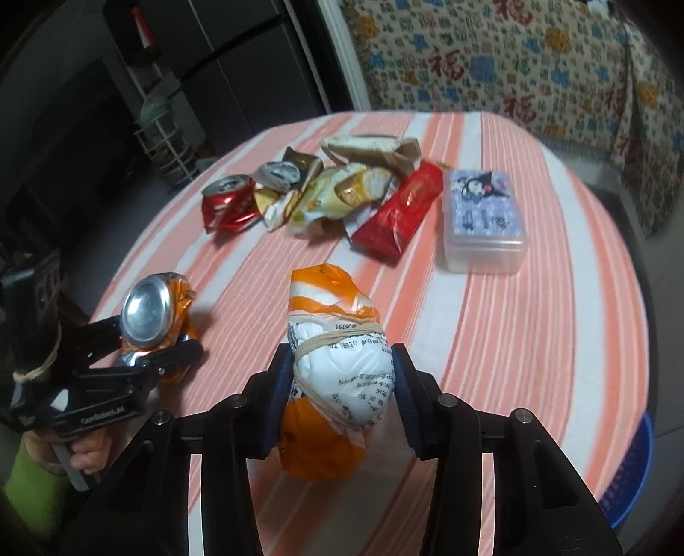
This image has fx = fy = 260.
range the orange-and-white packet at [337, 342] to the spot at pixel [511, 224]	12 cm
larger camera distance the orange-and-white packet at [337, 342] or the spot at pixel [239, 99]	the spot at pixel [239, 99]
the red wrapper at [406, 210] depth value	17 cm
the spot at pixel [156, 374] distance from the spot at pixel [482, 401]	19 cm
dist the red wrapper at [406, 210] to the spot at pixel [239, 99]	111 cm
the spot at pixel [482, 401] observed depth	10 cm
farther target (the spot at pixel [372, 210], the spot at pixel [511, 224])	the spot at pixel [372, 210]
